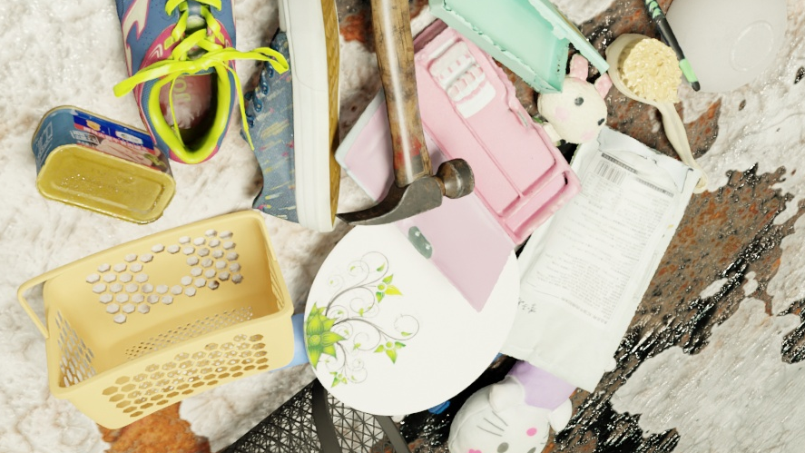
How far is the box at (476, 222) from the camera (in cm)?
75.9
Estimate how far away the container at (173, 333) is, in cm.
67.7
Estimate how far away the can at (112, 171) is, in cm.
63.4
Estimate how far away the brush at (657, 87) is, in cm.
87.9
